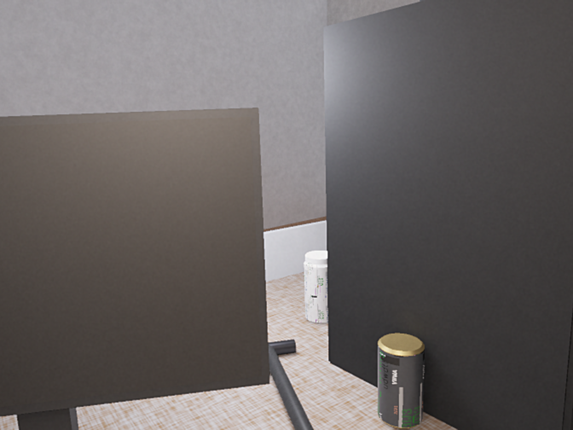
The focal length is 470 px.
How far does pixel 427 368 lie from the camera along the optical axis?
2.342 feet

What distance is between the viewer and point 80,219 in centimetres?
46.6

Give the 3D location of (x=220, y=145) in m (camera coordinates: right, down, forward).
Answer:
(-0.068, -0.071, 0.480)

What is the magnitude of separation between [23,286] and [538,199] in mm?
574

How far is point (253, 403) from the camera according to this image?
0.758 m

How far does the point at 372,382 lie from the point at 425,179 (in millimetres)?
365

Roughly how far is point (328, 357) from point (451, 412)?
0.830 feet

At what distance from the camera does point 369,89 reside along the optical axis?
2.358ft

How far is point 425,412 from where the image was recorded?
0.728 meters

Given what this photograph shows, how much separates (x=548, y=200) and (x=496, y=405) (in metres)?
0.283

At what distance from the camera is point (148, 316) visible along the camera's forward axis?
19.60 inches

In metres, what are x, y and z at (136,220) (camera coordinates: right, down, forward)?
(-0.154, 0.006, 0.477)

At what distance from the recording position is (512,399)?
619 mm

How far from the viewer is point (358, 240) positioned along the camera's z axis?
0.782 metres

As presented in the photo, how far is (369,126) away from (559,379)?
16.32 inches

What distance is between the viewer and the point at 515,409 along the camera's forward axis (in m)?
0.618

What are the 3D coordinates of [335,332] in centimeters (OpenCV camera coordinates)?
(8.8, 21.3, 85.8)
